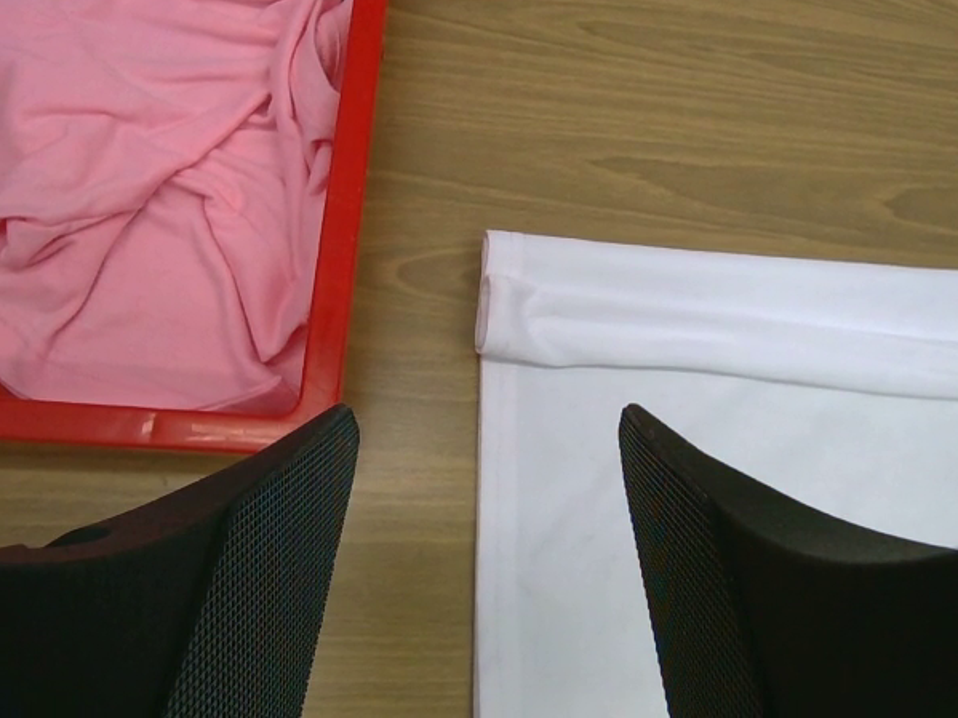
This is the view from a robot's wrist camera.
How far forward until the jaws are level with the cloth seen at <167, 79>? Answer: 22cm
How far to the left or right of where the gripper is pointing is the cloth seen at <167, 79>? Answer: 17cm to the left
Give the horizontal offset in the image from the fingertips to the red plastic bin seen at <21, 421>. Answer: 15cm to the left
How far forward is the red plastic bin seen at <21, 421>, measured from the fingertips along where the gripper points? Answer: 3cm
